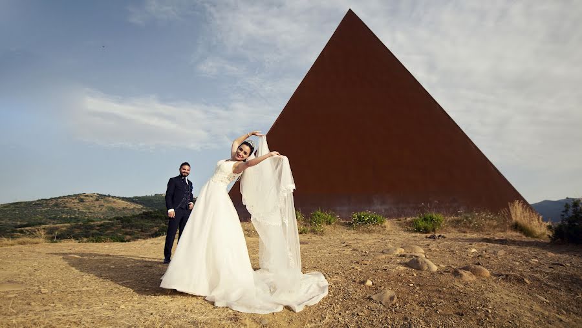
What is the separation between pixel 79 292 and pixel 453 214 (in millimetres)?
9513

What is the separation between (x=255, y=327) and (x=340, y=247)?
3.98 m

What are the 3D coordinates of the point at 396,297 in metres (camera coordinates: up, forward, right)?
(-1.36, 3.73, 1.07)

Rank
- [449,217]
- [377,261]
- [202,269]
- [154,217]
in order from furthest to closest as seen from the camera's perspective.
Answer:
[154,217], [449,217], [377,261], [202,269]

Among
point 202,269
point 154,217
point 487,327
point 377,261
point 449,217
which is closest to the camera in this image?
point 487,327

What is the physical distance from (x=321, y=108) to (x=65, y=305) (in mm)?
9147

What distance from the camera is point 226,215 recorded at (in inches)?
155

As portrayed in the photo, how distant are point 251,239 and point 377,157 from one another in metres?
4.63

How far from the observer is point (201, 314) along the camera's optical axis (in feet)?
10.5

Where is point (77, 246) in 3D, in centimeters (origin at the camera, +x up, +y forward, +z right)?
(-200, 881, -512)

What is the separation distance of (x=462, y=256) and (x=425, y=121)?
6.50 meters

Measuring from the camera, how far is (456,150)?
35.9 ft

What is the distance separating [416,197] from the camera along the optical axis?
35.3 feet

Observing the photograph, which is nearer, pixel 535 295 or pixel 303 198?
pixel 535 295

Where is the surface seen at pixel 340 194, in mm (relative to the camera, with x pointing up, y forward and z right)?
(-897, 10945, 1476)

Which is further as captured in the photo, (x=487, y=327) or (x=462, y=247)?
(x=462, y=247)

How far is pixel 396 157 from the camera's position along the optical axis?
36.1 ft

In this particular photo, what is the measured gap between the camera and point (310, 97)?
38.1ft

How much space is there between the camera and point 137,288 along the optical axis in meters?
4.18

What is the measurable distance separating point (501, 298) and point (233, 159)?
3125mm

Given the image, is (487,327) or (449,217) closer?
(487,327)

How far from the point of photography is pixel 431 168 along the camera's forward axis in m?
10.9

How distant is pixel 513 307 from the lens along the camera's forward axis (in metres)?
3.49
